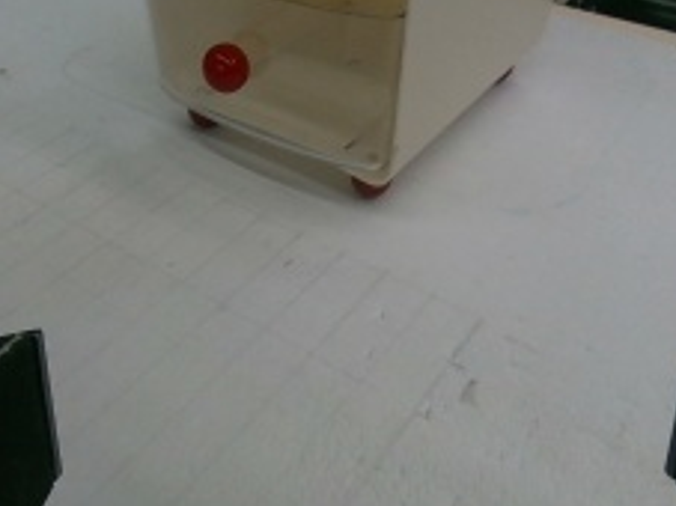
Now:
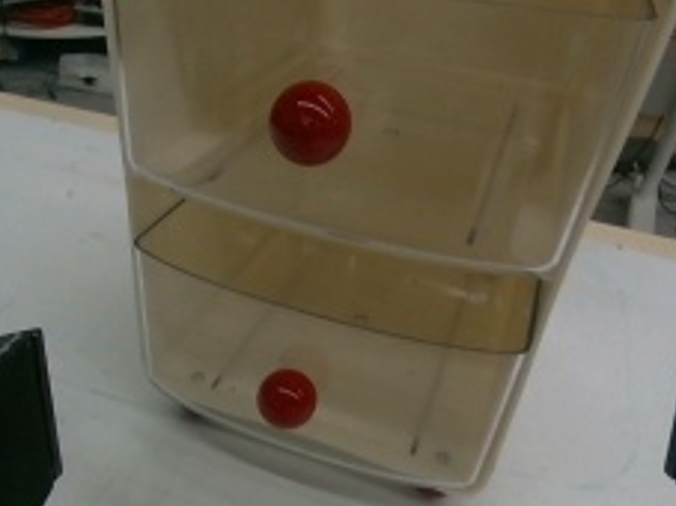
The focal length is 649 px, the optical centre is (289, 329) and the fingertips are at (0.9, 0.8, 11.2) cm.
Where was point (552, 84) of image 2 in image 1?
out of view
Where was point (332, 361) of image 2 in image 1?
[271, 50]
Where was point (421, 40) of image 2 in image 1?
out of view
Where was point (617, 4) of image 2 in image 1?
out of view
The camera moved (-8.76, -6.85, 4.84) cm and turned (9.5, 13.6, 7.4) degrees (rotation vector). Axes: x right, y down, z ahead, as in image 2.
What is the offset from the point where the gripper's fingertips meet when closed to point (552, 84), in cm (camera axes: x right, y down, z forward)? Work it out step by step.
Match in image 1: out of view, so can't triangulate
Depth by eye ≈ 13.2 cm
Right of the camera = (x − centre x) × depth ÷ focal length = (552 − 289) × 13.2 ÷ 649 = 5.3 cm
Down from the camera = (y − centre y) × depth ÷ focal length = (84 − 329) × 13.2 ÷ 649 = -5.0 cm
Offset = (right, down, depth) − fingertips = (5.3, -5.0, 13.2) − (0.9, 0.8, 11.2) = (4.4, -5.8, 2.0) cm
If I closed now, would that point be between the fingertips? no
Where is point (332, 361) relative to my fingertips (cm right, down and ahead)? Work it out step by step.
Match in image 1: (271, 50)
Lens distortion: small
Without the rotation = (271, 50) rotated by (-9.5, -13.6, -7.4) degrees = (89, 176)
Shift in x = 89 − 332 = -243 px
Pixels from centre = 89 − 289 = -200 px
Depth = (focal length × move right − pixels from centre × move ahead) ÷ shift = (649 × (-8.76) − (-200) × 4.84) ÷ (-243) = (-5685.24 − (-968)) ÷ (-243) = -4717.24 ÷ (-243) = 19.4 cm
Right of the camera = (x − centre x) × depth ÷ focal length = (332 − 289) × 19.4 ÷ 649 = 1.3 cm
Down from the camera = (y − centre y) × depth ÷ focal length = (361 − 329) × 19.4 ÷ 649 = 1.0 cm
Offset = (right, down, depth) − fingertips = (1.3, 1.0, 19.4) − (0.9, 0.8, 11.2) = (0.4, 0.2, 8.2) cm
If I closed now, would that point be between the fingertips? no
